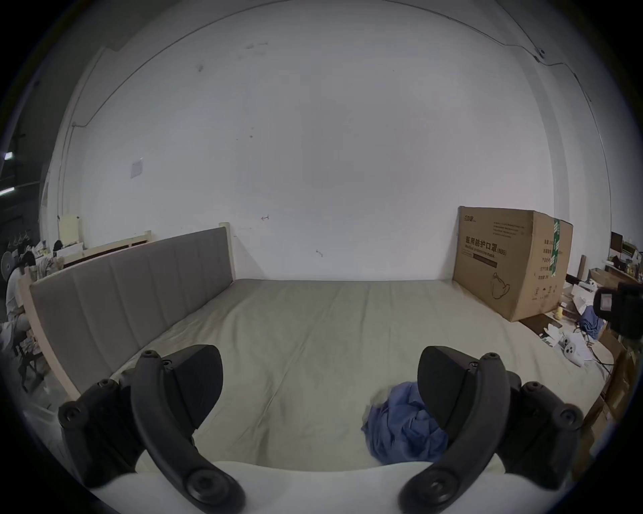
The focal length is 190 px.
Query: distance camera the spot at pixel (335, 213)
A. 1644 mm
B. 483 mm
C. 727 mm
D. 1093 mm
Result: D. 1093 mm
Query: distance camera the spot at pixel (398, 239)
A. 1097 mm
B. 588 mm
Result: A. 1097 mm
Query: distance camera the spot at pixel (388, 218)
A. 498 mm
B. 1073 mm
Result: B. 1073 mm
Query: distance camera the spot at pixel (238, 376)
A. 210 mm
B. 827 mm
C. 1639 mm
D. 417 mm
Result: D. 417 mm
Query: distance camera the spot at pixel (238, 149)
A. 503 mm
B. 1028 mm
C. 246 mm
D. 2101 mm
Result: B. 1028 mm
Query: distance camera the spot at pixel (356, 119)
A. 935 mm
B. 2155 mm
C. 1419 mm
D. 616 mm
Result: A. 935 mm
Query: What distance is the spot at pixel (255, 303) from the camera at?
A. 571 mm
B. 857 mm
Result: B. 857 mm
